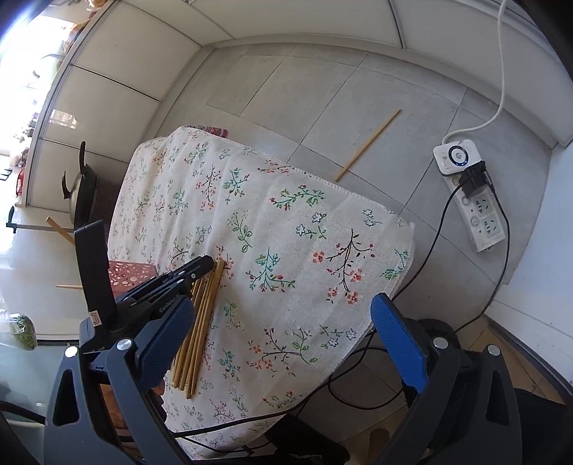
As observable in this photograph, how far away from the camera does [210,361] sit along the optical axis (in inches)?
9.77

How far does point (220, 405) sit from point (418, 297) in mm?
385

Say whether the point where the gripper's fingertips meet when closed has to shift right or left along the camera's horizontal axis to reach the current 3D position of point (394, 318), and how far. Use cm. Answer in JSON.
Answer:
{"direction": "right", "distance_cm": 4.8}

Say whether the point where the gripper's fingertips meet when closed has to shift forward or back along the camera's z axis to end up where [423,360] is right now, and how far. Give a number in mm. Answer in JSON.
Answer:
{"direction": "back", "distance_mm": 72}

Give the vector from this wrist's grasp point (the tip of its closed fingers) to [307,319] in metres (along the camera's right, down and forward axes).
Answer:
(0.020, 0.037, 0.056)

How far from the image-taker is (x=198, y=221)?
0.923 ft

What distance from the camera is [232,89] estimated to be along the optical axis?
28.31 inches

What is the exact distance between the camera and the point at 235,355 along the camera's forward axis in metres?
0.225

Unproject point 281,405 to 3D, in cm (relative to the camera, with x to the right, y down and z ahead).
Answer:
(-0.2, 18.5, 19.0)

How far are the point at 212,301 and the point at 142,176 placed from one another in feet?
1.132

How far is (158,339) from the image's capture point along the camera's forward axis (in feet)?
0.235

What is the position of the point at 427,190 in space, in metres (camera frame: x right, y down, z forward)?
(0.282, -0.090, 0.359)

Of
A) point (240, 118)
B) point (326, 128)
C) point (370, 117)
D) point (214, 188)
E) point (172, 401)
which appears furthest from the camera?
point (240, 118)

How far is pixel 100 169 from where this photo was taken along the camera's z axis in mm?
891

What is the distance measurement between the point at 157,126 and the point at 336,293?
134.9 centimetres

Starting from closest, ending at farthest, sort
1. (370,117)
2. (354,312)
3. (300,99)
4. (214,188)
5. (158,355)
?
(158,355), (354,312), (214,188), (370,117), (300,99)

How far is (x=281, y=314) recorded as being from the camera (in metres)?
0.201

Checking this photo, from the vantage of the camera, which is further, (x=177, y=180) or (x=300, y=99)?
(x=300, y=99)

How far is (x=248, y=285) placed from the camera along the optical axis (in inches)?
8.89

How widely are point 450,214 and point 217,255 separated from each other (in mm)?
408

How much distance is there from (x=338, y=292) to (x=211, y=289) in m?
0.156

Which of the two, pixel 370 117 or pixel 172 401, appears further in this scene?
pixel 370 117

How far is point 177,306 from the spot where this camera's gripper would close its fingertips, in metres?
0.063

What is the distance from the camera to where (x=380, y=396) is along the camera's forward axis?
34.9cm

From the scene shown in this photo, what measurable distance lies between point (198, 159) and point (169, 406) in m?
0.483

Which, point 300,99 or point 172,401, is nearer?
point 172,401

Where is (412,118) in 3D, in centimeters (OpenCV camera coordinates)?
(28.8, -26.2, 37.6)
